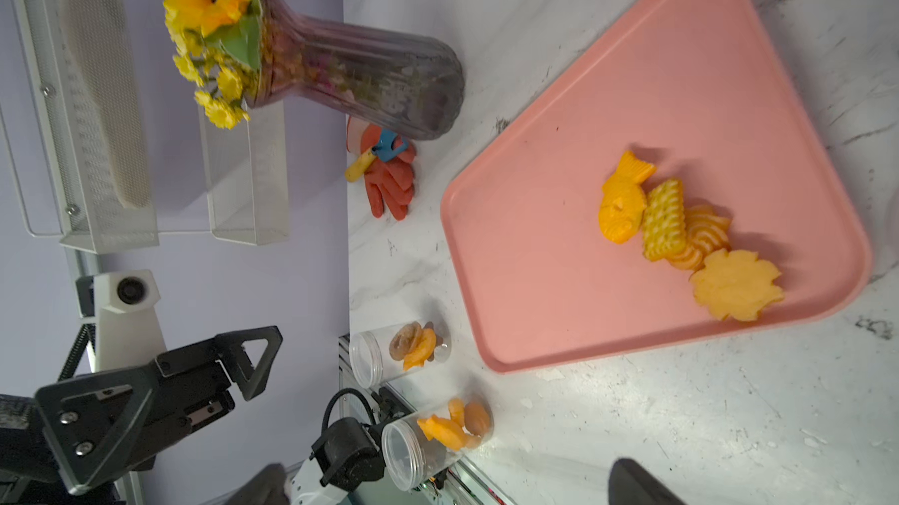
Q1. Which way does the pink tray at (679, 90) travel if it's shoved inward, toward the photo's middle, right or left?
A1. left

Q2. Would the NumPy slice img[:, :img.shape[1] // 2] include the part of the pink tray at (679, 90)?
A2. no

